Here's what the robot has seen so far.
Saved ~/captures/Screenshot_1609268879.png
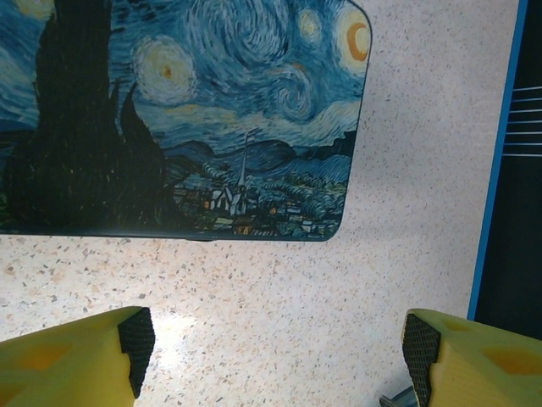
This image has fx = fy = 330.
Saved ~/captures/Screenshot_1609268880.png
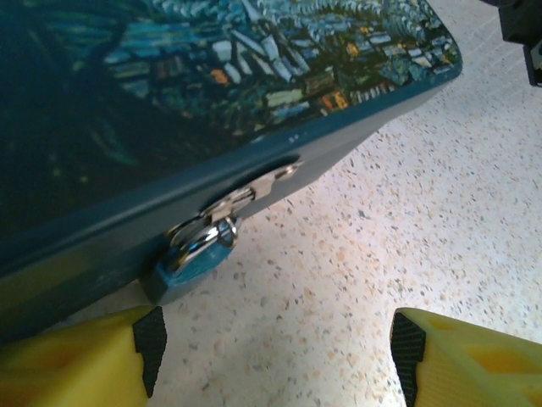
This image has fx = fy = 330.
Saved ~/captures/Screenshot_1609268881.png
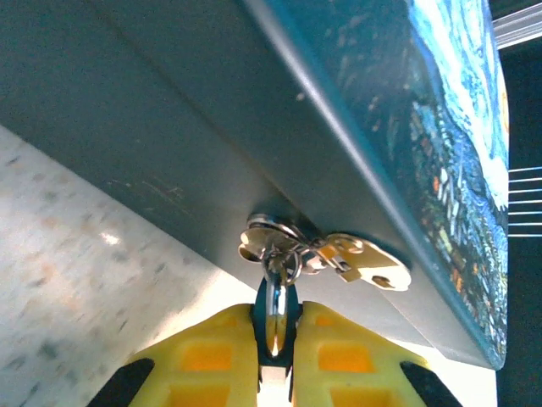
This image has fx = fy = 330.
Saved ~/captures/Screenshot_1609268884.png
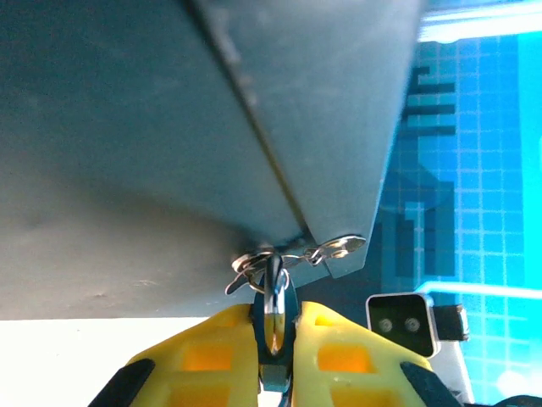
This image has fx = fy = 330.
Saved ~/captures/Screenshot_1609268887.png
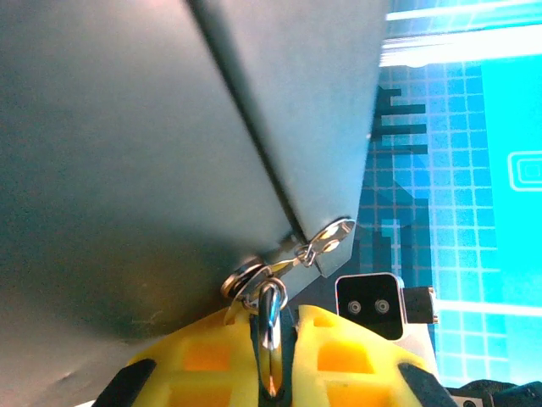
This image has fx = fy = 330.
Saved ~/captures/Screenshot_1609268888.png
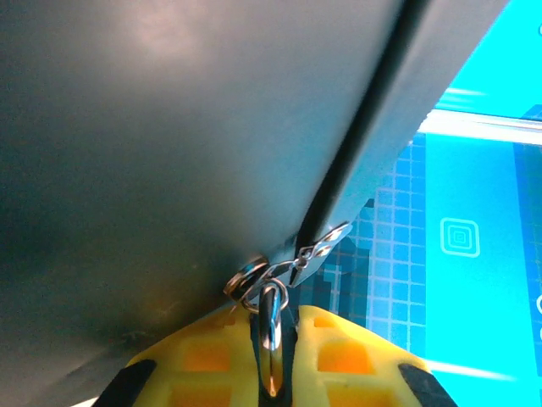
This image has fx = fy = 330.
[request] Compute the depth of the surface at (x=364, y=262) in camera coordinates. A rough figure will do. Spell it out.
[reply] six hundred fifty millimetres
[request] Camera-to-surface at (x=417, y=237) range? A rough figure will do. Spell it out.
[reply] six hundred sixty-four millimetres
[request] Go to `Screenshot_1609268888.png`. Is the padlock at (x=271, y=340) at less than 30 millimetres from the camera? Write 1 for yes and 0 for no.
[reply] 0
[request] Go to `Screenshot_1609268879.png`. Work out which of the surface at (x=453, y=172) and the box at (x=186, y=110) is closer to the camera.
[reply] the box at (x=186, y=110)
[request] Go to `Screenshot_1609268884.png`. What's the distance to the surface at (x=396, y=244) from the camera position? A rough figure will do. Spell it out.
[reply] six hundred twenty-three millimetres
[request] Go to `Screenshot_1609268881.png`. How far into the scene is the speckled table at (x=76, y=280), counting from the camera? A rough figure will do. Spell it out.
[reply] eighty-one millimetres
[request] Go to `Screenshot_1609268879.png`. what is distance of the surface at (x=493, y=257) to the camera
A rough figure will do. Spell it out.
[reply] five hundred seventy-nine millimetres
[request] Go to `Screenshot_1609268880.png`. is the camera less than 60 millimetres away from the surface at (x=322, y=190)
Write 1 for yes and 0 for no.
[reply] 0
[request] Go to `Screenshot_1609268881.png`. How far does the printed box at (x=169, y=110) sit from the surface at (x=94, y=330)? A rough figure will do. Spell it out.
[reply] sixty-five millimetres
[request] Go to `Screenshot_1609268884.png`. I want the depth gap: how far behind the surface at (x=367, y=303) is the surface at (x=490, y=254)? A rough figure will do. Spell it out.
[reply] three hundred forty-four millimetres
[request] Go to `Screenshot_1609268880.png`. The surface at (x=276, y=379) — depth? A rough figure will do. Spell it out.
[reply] one hundred ten millimetres
